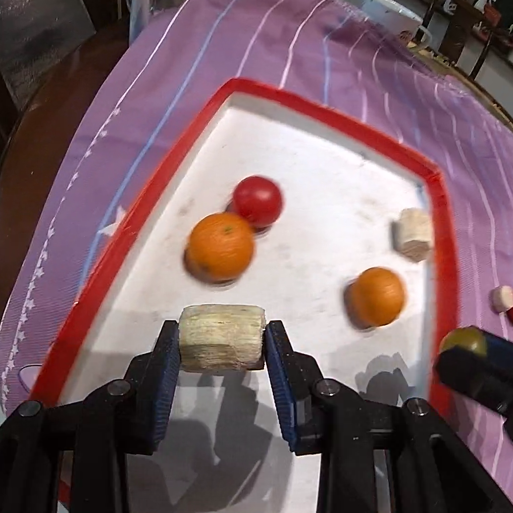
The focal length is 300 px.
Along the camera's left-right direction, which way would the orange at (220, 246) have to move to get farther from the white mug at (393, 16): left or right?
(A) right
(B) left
B
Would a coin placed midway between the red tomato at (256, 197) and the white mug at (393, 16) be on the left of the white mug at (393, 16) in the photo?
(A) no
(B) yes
B
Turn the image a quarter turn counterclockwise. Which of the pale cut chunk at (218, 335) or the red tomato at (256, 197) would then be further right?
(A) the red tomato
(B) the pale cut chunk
B
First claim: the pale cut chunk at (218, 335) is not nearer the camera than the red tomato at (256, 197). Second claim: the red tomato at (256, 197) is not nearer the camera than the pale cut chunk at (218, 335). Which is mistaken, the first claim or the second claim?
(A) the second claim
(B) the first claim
B
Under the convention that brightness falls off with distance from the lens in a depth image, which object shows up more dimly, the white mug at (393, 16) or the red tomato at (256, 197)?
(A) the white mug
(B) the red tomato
A
